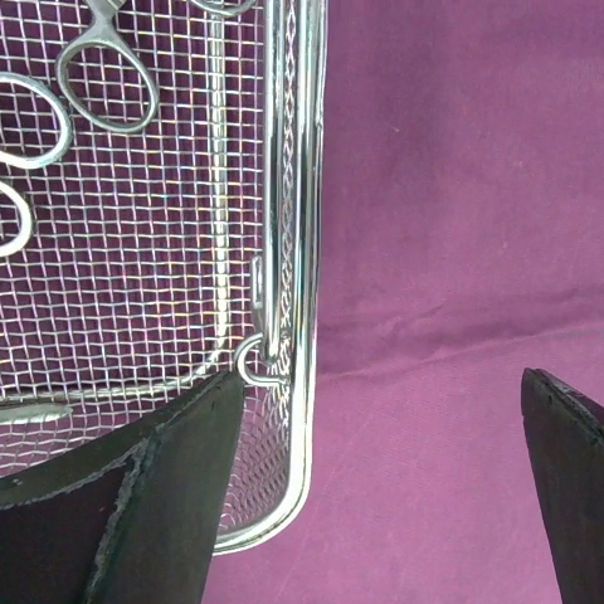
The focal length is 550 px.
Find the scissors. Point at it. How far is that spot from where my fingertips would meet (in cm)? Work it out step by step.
Where the fingertips would meet: pixel (380, 372), depth: about 14.9 cm
Scissors: pixel (98, 37), depth: about 15.8 cm
Forward = object depth - fingertip depth = 15.8 - 14.9 = 0.9 cm
Right of the fingertips: about -8.3 cm
Down from the fingertips: about -9.7 cm
Straight-line distance = sqrt(forward^2 + right^2 + down^2) = sqrt(0.9^2 + (-8.3)^2 + (-9.7)^2) = 12.8 cm
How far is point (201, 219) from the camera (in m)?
0.190
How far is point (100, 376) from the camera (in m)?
0.204
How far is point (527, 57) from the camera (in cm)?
19.5
